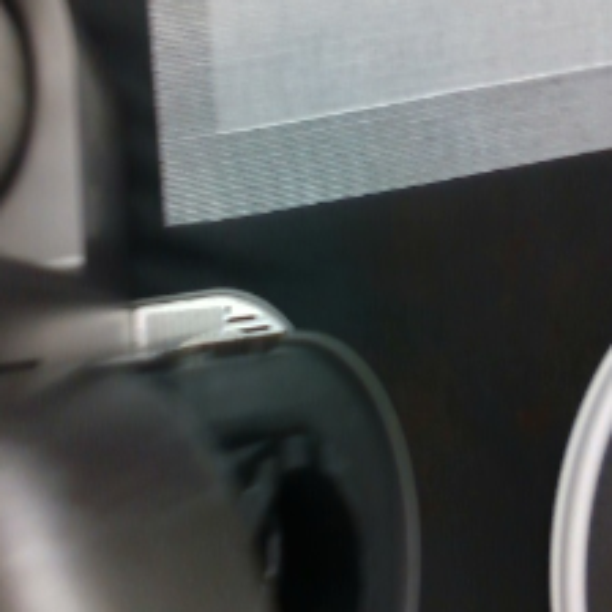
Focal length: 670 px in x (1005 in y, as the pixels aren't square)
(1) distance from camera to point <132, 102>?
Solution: 48.1 cm
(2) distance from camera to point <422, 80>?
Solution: 49.5 cm
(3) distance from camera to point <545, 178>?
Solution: 49.7 cm
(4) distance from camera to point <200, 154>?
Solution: 48.4 cm
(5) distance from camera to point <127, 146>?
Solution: 47.7 cm
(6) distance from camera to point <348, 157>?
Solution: 49.0 cm
